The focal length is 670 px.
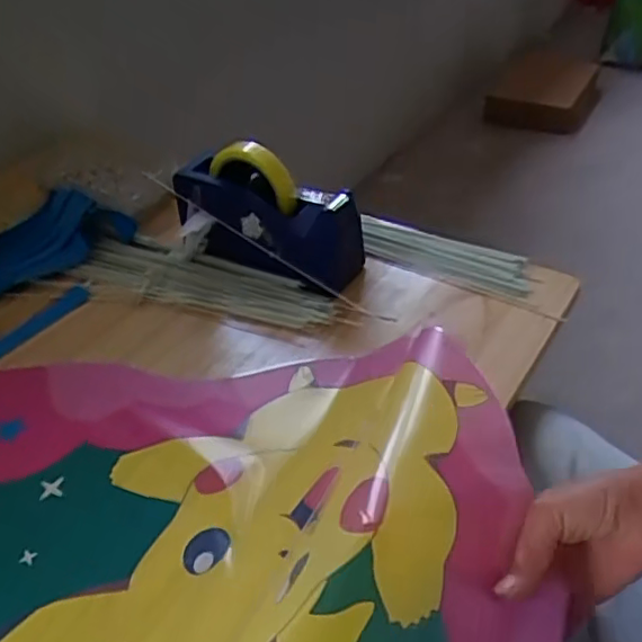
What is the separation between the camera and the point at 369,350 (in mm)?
624

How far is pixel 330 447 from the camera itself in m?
0.522

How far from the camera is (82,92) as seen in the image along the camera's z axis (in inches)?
32.09

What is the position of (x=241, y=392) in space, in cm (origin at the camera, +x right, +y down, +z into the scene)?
(-7.3, 6.5, 61.3)

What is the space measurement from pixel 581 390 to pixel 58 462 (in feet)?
3.324

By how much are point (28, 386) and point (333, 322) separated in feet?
0.960

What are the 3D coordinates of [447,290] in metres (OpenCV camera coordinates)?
(0.129, -0.032, 0.684)

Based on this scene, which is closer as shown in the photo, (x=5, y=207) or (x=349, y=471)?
(x=349, y=471)

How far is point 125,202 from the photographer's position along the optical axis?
0.796m

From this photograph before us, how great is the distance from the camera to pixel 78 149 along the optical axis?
897 millimetres

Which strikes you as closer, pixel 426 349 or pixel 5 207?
pixel 426 349

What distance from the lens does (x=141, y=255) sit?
2.508 feet

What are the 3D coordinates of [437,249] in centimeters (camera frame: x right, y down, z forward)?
(12.5, -7.7, 72.0)

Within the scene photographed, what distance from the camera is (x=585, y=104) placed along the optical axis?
6.276 feet

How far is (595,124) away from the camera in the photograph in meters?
1.658

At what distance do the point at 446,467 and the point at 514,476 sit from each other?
4.8cm

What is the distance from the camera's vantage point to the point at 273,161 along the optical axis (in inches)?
26.32

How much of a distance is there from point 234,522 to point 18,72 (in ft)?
2.169

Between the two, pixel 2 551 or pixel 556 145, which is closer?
pixel 2 551

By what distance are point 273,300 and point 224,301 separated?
0.053 meters

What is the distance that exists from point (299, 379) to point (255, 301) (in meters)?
0.112

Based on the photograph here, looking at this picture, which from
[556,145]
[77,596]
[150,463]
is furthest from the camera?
[556,145]

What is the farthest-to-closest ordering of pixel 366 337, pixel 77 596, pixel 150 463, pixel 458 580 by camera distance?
pixel 366 337
pixel 150 463
pixel 77 596
pixel 458 580
